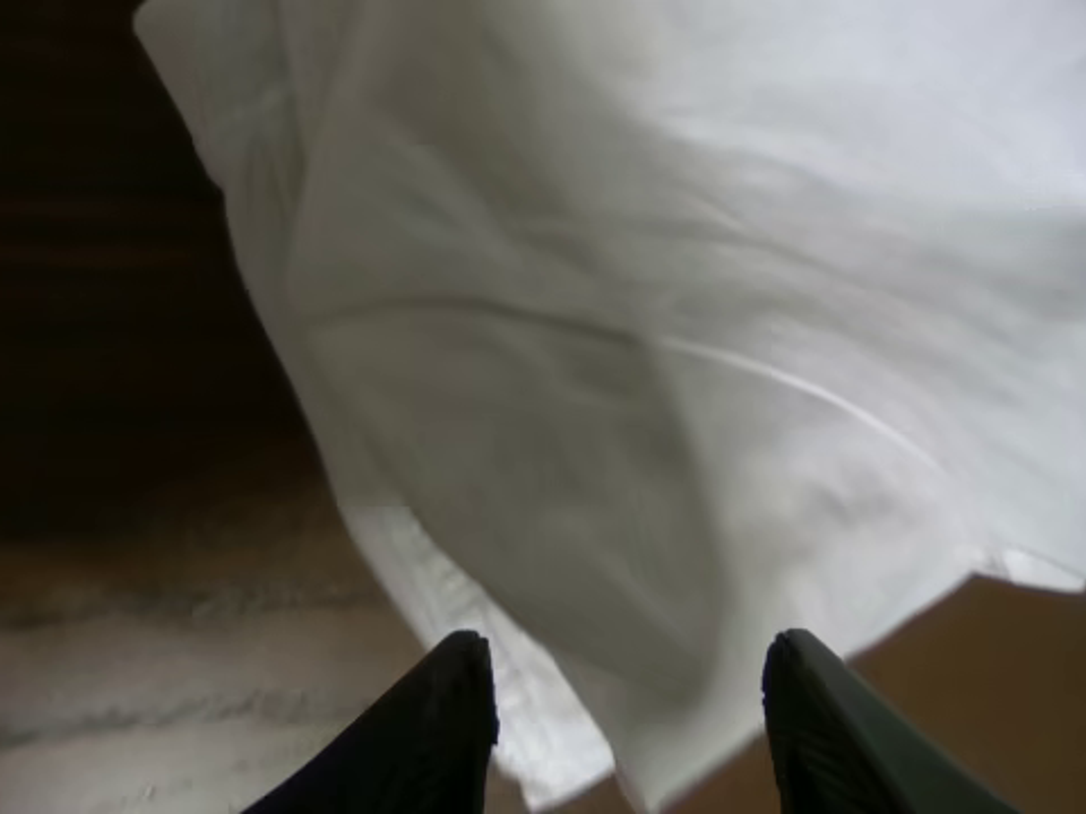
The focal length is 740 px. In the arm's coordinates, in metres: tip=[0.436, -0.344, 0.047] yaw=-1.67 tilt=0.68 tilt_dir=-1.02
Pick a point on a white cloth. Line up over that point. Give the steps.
White cloth: at (779, 297)
Where the gripper would land: (486, 575)
Offset right in the image ≈ 0.062 m
Offset up in the image ≈ 0.054 m
Image right, in the arm's axes = (cos(yaw), sin(yaw)) = (cos(-1.67), sin(-1.67)) = (-0.099, -0.995)
Image up, in the arm's axes = (-sin(yaw), cos(yaw)) = (0.995, -0.099)
Move = offset right × image right + offset up × image up = 0.062 × (-0.099, -0.995) + 0.054 × (0.995, -0.099) = (0.048, -0.067) m
Target = tip + move = (0.436, -0.344) + (0.048, -0.067) = (0.484, -0.411) m
Length of the move = √(0.048² + (-0.067)²) = 0.082 m
Lined up before moving (within 0.02 m)? 0.082 ≥ 0.02, so no
